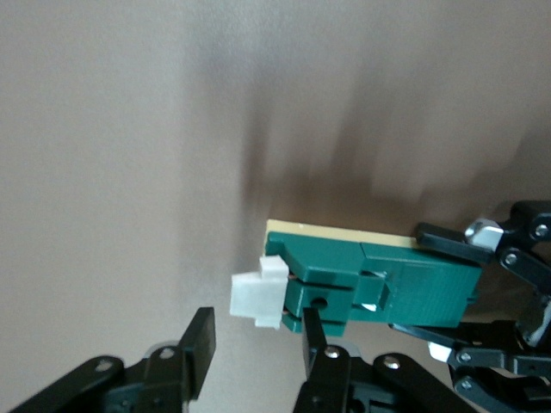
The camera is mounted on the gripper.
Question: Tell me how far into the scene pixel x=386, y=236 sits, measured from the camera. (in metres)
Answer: 0.192

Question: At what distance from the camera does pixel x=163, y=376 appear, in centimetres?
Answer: 10.1

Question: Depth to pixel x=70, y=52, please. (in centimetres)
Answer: 16.1

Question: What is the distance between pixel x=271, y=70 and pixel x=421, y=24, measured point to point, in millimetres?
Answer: 73

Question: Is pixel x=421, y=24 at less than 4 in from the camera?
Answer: No.

